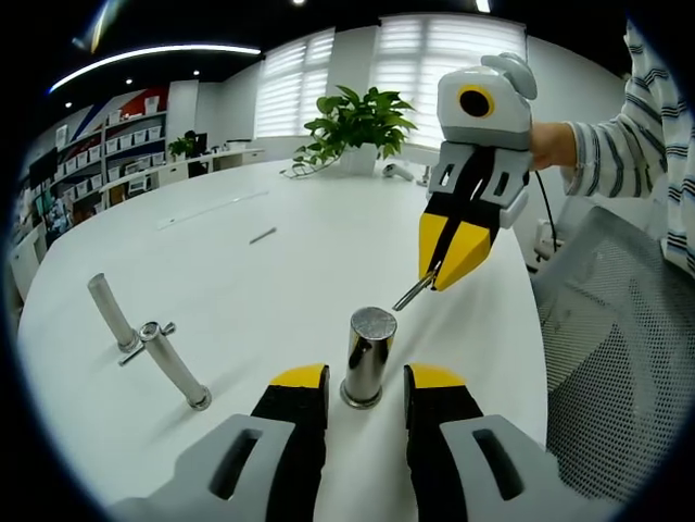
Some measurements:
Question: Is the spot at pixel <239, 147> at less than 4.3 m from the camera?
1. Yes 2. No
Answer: 1

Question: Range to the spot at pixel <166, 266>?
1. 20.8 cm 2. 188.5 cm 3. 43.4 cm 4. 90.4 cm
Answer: 1

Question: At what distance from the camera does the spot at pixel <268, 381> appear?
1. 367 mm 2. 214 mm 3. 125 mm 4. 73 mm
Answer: 3

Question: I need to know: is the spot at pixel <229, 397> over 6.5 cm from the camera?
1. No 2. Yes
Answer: 2

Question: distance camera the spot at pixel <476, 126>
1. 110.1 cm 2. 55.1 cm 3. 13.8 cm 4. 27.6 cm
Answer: 3

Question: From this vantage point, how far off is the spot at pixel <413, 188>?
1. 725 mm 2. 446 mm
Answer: 1

